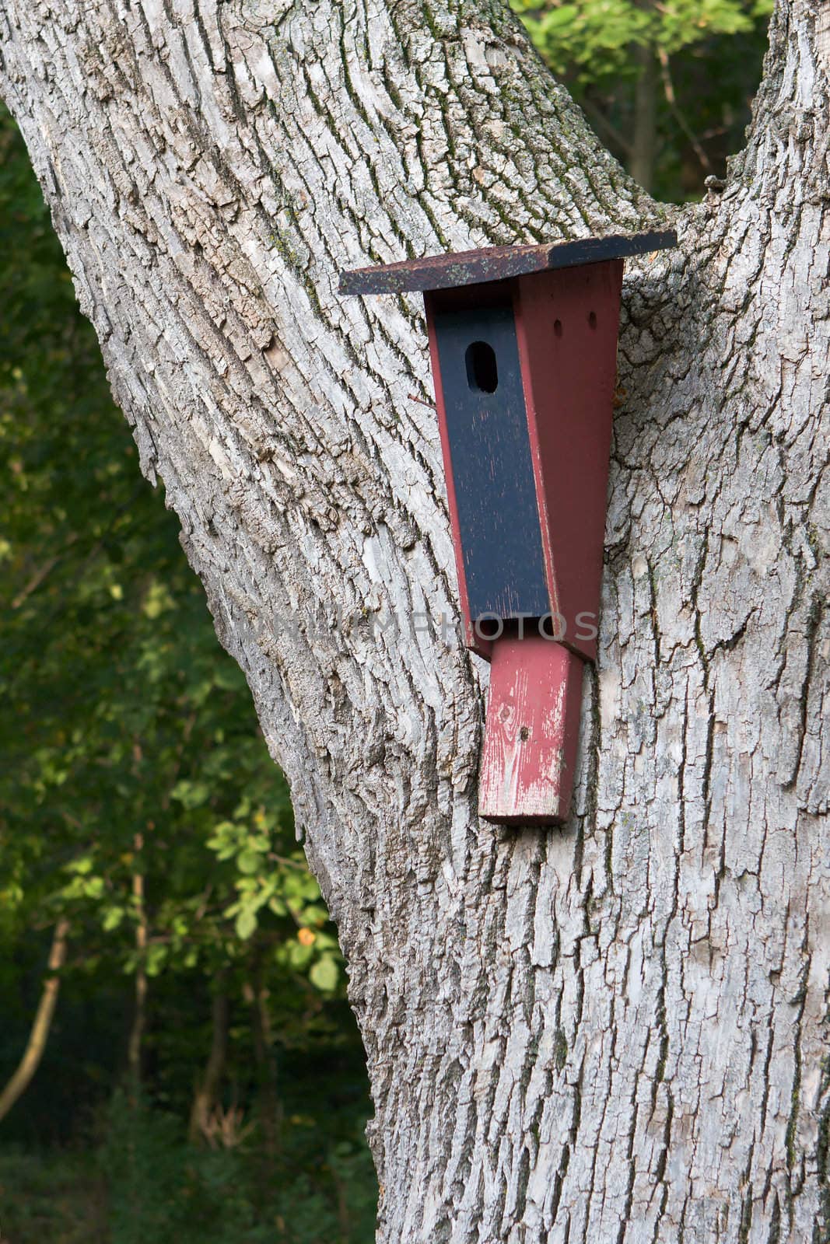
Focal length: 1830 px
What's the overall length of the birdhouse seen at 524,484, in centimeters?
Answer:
62.4 cm end to end.
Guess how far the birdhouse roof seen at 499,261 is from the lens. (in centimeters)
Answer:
Around 188.2 cm.
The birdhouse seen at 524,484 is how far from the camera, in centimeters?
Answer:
Looks like 199.4 cm.
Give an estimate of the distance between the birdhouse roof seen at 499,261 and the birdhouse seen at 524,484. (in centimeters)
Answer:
Roughly 24.9 cm in a straight line.
